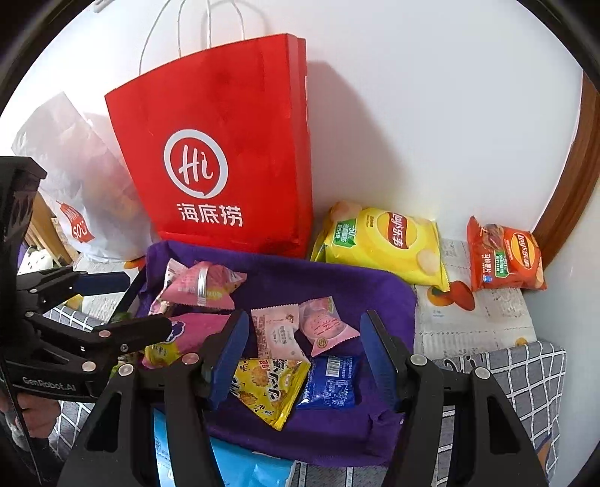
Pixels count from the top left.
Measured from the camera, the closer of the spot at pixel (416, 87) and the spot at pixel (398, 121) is the spot at pixel (416, 87).
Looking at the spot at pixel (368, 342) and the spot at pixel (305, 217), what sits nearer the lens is the spot at pixel (368, 342).
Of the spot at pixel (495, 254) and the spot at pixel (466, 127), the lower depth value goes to the spot at pixel (466, 127).
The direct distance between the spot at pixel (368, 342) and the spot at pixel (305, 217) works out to 200 millimetres.
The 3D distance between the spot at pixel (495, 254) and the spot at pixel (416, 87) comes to 264 millimetres.
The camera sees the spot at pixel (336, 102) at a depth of 235 millimetres.
